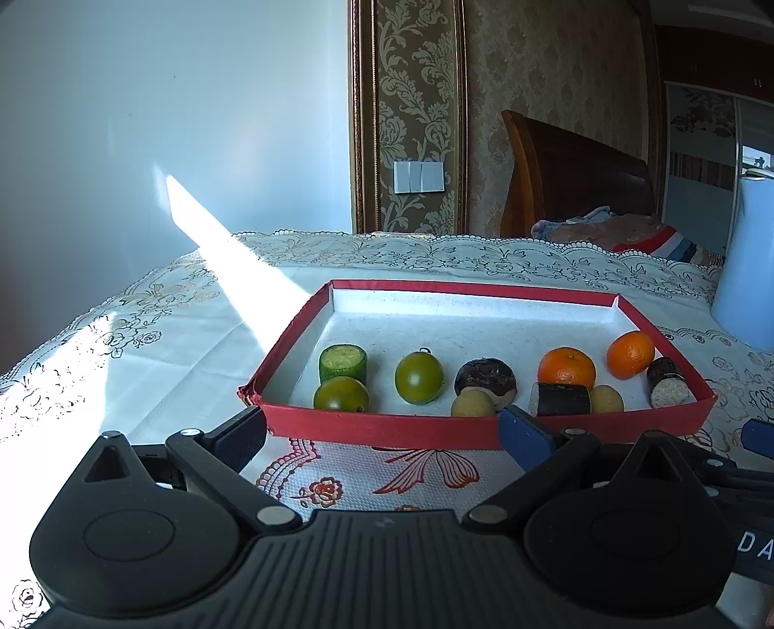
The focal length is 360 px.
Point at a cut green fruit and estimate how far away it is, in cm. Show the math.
Location: (337, 359)
Edge pixels: (318, 363), (366, 364)
Size in pixels = √((366 − 318)² + (364 − 363)²) = 48 px
Real size ≈ 3.2 cm
Depth = focal length × real size ÷ size in pixels = 360 × 3.2 ÷ 48 = 24.0 cm
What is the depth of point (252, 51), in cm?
64.9
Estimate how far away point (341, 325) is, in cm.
34.3
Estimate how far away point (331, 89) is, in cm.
76.5
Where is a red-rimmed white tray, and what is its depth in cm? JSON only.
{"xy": [391, 317], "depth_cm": 35.8}
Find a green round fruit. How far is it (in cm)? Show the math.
Location: (417, 372)
Edge pixels: (407, 355), (430, 401)
Size in pixels = √((430 − 407)² + (401 − 355)²) = 51 px
Real size ≈ 3.4 cm
Depth = focal length × real size ÷ size in pixels = 360 × 3.4 ÷ 51 = 24.0 cm
